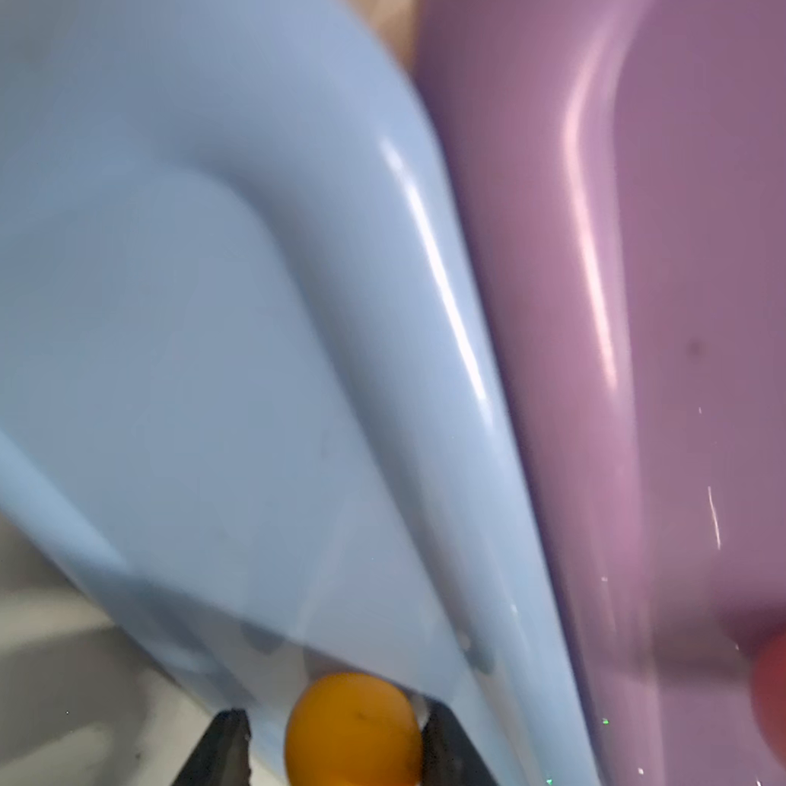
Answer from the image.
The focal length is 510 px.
Relative to my fingertips, how far to the side is the orange knob at (354,752) (millimeters)? Roughly is fine.
3 right
